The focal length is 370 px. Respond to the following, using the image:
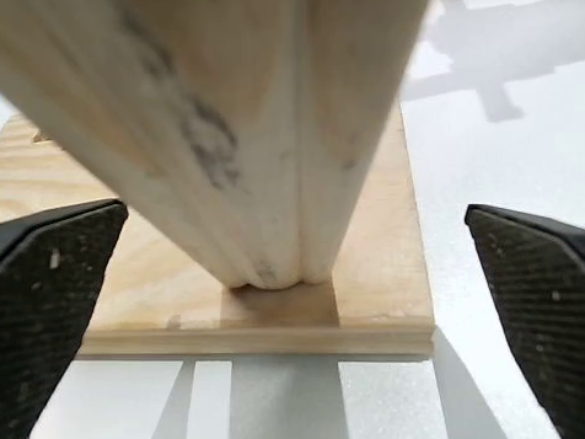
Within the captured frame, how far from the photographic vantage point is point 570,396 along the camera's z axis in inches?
2.53

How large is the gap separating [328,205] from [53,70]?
0.05 m

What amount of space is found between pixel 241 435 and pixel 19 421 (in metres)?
0.08

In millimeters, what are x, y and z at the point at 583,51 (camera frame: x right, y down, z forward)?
(152, -88, 188)

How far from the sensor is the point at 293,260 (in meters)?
0.09

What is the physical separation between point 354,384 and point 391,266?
0.145 feet

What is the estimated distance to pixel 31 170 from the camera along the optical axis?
0.593 ft

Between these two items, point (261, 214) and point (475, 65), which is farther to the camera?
point (475, 65)

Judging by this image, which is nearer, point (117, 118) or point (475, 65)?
point (117, 118)

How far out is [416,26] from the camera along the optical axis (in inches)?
1.66

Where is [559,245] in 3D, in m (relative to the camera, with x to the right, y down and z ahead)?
(0.047, 0.004, 0.065)

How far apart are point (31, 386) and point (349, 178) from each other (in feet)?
0.21

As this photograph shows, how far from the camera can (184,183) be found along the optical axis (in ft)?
0.19

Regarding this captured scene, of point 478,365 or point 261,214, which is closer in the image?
point 261,214

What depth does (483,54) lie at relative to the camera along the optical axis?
0.673ft

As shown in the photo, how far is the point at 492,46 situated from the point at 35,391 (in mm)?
248

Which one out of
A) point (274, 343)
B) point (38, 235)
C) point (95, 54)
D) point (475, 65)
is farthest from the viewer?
point (475, 65)

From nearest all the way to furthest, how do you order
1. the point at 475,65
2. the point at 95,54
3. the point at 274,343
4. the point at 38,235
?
the point at 95,54, the point at 38,235, the point at 274,343, the point at 475,65

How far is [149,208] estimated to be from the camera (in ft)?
0.23

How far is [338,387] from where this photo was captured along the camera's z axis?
4.95 inches

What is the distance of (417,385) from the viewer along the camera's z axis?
12.1cm

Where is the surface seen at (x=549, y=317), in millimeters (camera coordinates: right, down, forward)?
(47, 18, 68)

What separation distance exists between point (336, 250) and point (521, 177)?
113 millimetres
